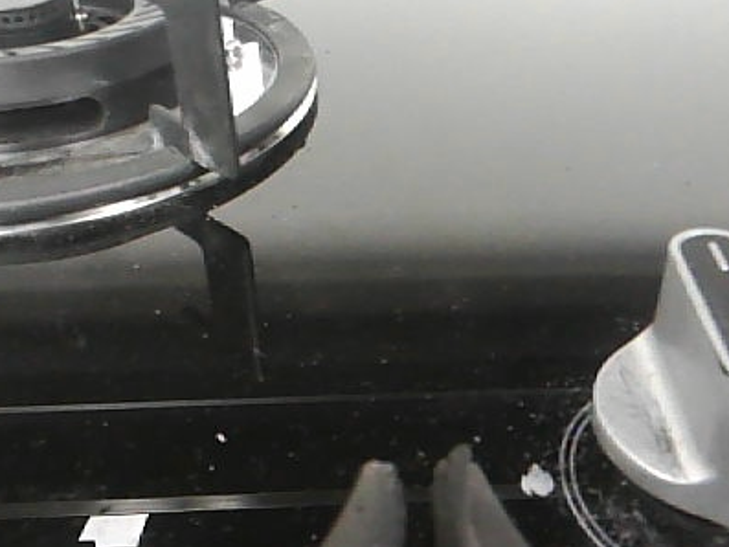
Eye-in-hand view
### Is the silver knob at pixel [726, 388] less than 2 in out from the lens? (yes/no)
no

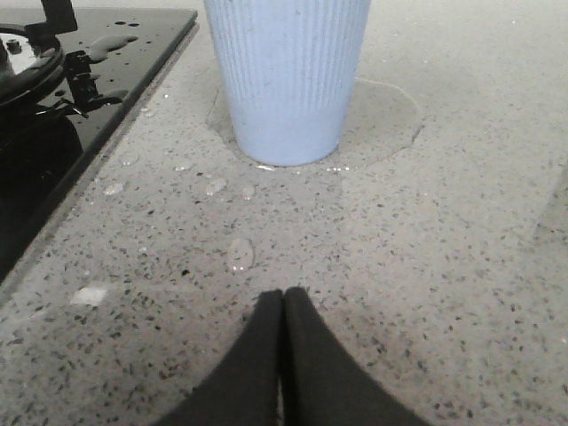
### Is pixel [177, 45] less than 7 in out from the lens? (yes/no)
no

